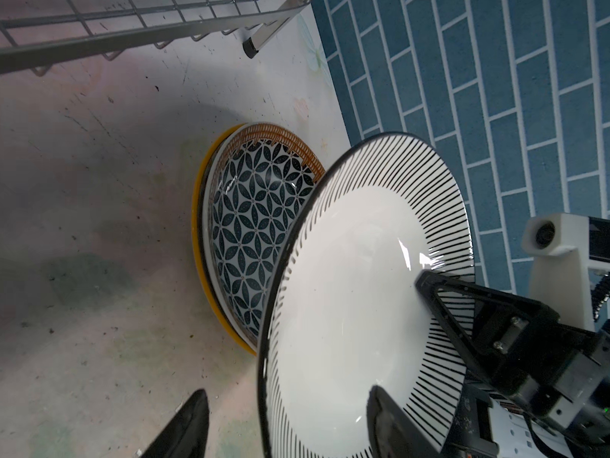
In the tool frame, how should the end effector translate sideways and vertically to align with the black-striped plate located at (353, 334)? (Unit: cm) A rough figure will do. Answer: Move 4 cm right and 3 cm down.
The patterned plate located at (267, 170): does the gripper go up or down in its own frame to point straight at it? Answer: Move up.
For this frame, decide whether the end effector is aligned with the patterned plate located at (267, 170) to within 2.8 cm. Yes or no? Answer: no
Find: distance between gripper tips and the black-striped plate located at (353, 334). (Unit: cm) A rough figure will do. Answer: Looks like 8 cm.
